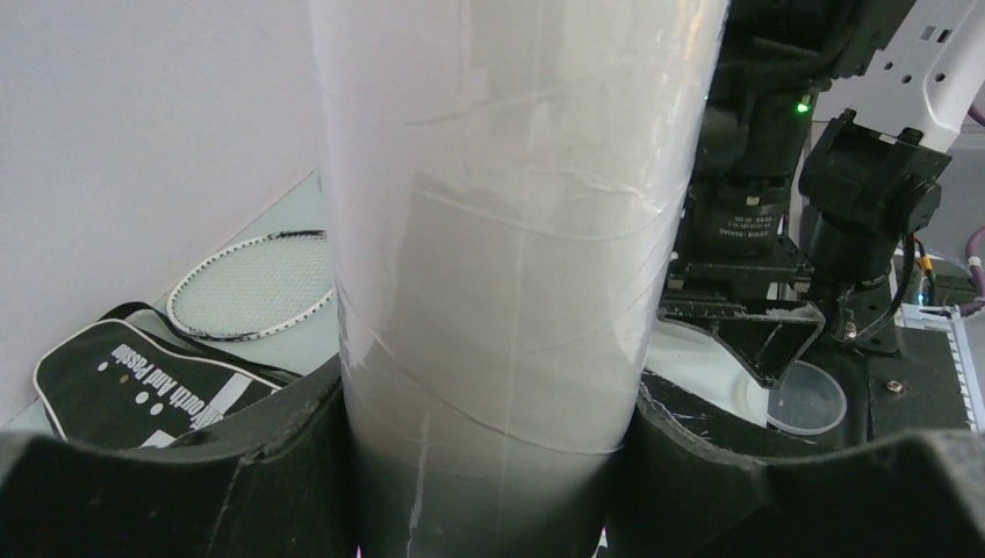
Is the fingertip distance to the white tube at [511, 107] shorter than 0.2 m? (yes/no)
Yes

